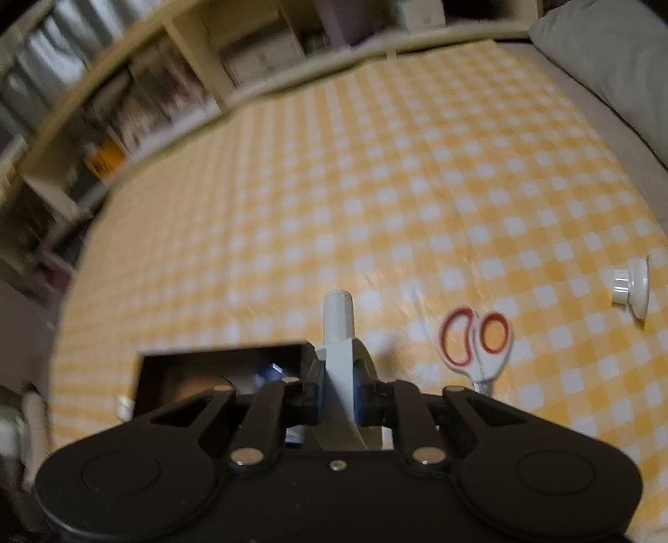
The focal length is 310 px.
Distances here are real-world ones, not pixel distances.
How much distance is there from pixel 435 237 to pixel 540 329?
0.434 ft

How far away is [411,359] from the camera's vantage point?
25.0cm

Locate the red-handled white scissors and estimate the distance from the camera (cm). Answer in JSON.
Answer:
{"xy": [476, 343], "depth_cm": 23.1}

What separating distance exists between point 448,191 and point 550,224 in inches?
4.55

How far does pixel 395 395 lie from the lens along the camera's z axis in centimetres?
8.5

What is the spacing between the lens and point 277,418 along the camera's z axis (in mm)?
71

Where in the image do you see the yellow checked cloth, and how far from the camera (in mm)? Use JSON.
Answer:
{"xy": [375, 188], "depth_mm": 342}

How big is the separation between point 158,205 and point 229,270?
27.2 cm

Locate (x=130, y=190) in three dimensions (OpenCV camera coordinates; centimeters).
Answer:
(-49.1, -23.1, 57.8)

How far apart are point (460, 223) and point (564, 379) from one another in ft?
0.578

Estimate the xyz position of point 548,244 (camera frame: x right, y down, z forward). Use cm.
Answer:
(19.6, -4.2, 24.5)

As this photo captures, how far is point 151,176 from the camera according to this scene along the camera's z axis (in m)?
0.561

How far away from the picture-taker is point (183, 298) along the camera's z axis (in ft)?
1.227

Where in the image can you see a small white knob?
[632, 288]

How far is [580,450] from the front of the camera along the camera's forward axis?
1.80 inches

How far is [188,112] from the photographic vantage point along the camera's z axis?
1.946 feet

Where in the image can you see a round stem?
(339,333)

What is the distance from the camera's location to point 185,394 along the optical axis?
29.8 cm

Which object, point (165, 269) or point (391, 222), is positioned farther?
point (165, 269)

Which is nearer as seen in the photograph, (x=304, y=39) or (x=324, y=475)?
(x=324, y=475)
